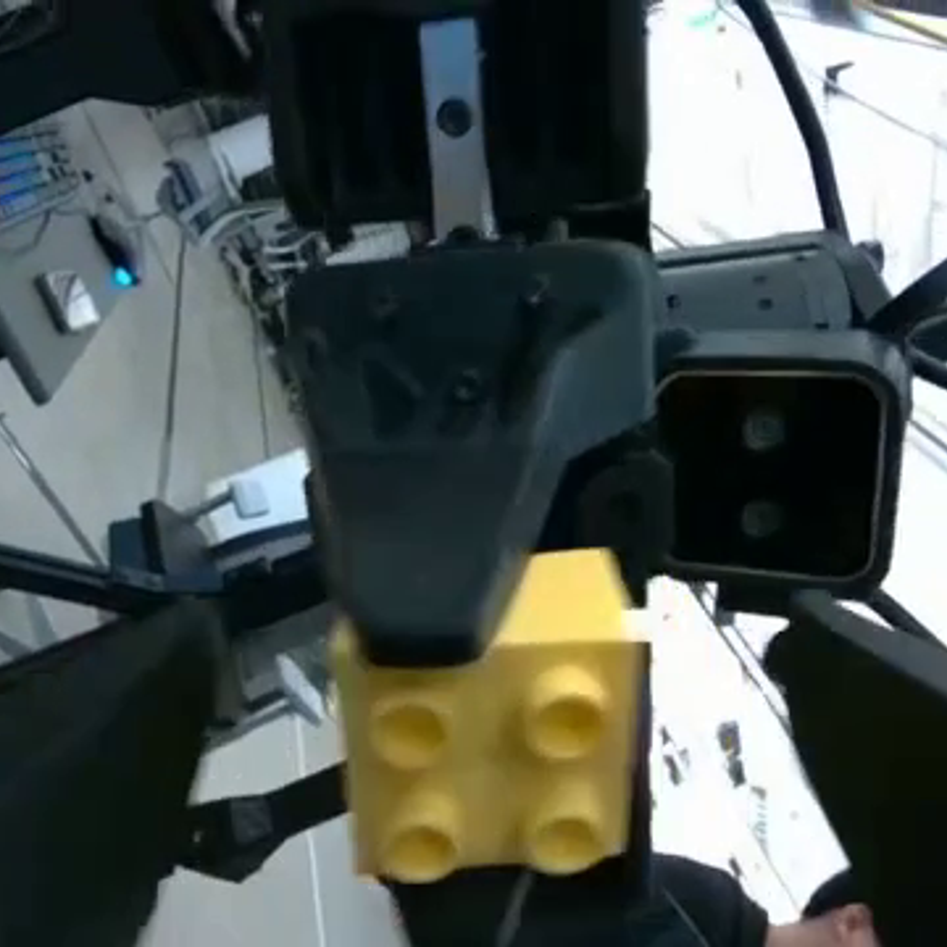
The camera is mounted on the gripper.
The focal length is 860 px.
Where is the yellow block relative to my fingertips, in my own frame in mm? 2 millimetres left / 1 millimetre down / 22 millimetres back
